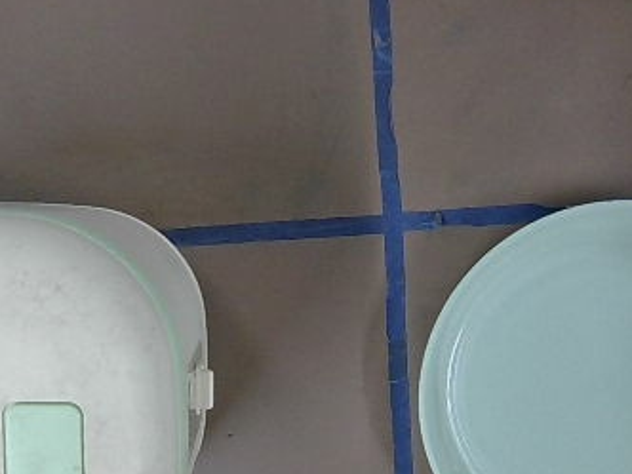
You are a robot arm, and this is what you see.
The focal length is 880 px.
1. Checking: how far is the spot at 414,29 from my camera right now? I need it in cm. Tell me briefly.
Estimated at 46.0 cm.
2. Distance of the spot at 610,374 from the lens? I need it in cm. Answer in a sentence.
The spot at 610,374 sits about 46.7 cm away.
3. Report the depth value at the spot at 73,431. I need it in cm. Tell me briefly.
28.6 cm.
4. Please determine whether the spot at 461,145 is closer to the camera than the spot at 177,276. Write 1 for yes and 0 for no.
0
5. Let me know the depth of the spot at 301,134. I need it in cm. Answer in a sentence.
The depth is 46.4 cm.
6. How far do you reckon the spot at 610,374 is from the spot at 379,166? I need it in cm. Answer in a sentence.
I'd say 16.5 cm.
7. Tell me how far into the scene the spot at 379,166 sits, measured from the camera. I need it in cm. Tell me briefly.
About 46.6 cm from the camera.
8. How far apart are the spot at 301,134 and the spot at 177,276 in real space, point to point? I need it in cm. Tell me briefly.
About 11.3 cm.
